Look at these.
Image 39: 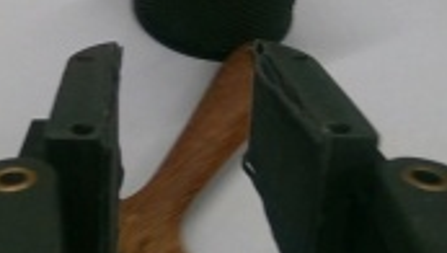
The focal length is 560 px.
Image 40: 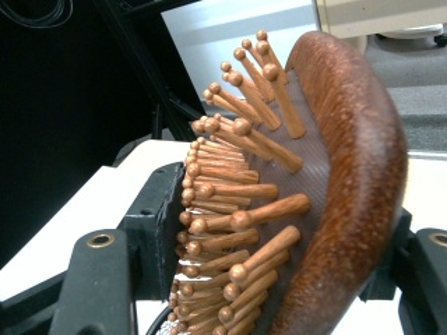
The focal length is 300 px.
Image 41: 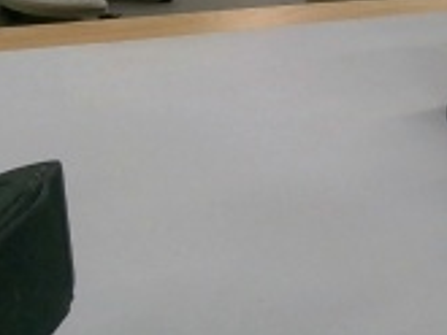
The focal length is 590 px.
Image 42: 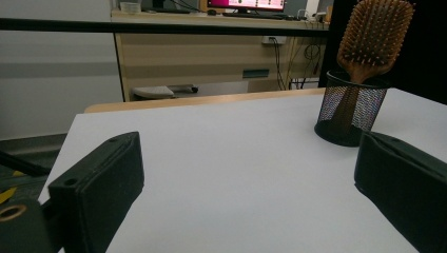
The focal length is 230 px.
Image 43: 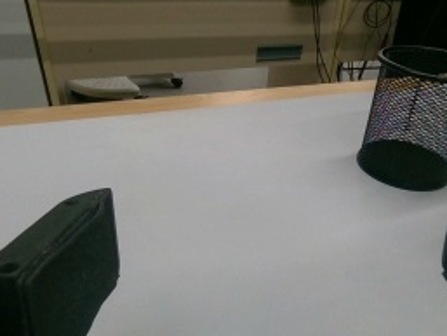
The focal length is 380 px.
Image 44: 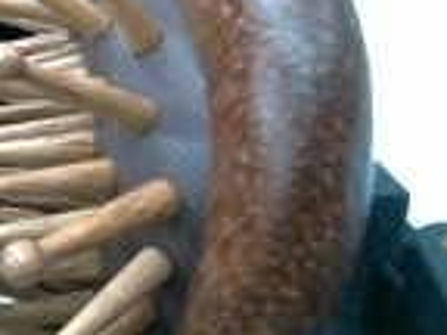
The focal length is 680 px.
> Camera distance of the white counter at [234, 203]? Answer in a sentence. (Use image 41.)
The estimated depth of the white counter at [234, 203] from the camera is 27.3 centimeters.
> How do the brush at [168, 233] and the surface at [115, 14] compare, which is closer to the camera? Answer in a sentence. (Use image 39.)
Of the surface at [115, 14] and the brush at [168, 233], the one nearer the lens is the brush at [168, 233].
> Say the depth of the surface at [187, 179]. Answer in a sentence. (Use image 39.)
The camera is separated from the surface at [187, 179] by 20.2 centimeters.
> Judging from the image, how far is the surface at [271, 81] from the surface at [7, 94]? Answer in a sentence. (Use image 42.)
The surface at [7, 94] lies at a distance from the surface at [271, 81] of about 157.9 centimeters.
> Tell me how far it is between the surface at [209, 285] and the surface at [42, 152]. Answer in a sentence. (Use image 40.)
Going straight from the surface at [209, 285] to the surface at [42, 152] covers 135.3 centimeters.
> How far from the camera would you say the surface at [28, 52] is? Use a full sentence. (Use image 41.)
The distance between the camera and the surface at [28, 52] comes out to 40.1 centimeters.
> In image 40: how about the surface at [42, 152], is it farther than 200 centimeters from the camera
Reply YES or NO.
NO
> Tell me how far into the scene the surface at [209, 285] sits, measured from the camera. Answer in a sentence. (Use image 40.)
From the look of it, the surface at [209, 285] is 8.6 centimeters from the camera.
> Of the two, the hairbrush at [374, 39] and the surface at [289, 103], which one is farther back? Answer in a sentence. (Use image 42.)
Between the hairbrush at [374, 39] and the surface at [289, 103], the greater distance from the camera belongs to the surface at [289, 103].
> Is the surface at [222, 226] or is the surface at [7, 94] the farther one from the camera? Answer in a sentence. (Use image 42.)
Given the surface at [222, 226] and the surface at [7, 94], the farther one from the lens is the surface at [7, 94].
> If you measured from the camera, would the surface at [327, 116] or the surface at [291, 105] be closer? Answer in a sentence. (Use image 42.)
Between the surface at [291, 105] and the surface at [327, 116], the nearer to the camera turns out to be the surface at [327, 116].
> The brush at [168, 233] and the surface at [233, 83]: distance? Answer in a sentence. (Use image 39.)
The surface at [233, 83] lies at a distance from the brush at [168, 233] of about 7.4 centimeters.
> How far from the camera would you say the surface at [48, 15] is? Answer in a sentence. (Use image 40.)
Measured from the camera, the surface at [48, 15] is 116.8 centimeters away.
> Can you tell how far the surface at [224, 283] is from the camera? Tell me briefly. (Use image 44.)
The scene depth at the surface at [224, 283] is 6.3 centimeters.
